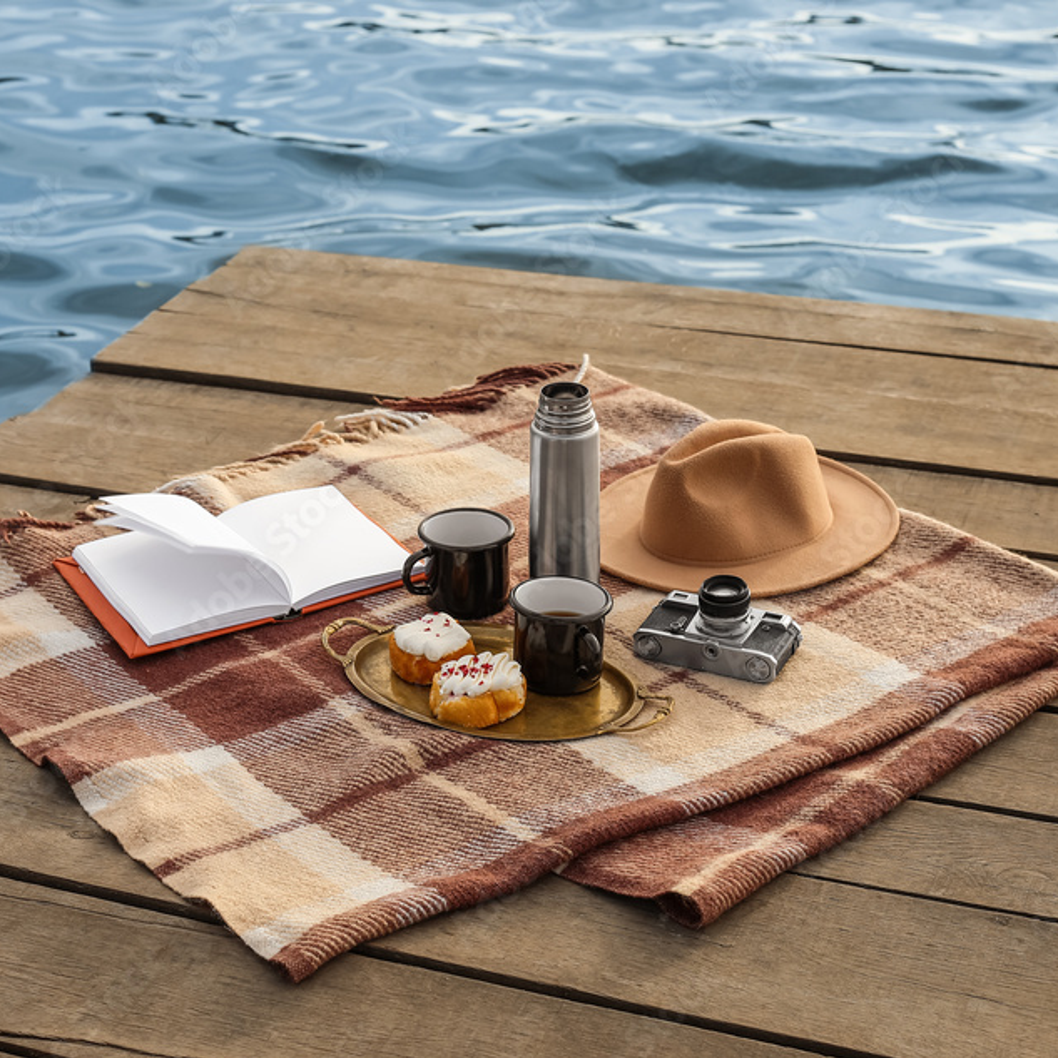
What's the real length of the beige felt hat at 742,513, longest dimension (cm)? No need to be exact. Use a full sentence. Physically, the beige felt hat at 742,513 is about 34 cm in length.
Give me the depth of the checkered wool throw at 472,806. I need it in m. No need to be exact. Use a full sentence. The range from the camera to the checkered wool throw at 472,806 is 2.34 m.
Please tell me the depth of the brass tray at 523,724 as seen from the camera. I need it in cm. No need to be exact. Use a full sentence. The range from the camera to the brass tray at 523,724 is 243 cm.
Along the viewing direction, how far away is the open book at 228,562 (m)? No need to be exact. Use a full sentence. The open book at 228,562 sits 2.68 m from the camera.
